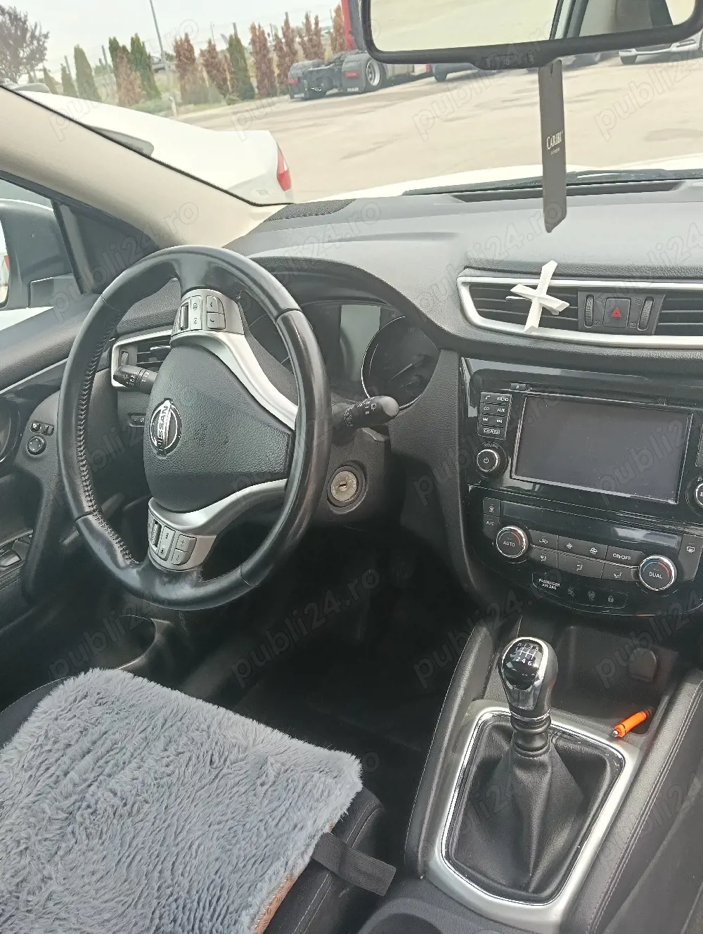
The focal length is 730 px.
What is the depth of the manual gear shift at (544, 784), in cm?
63.6
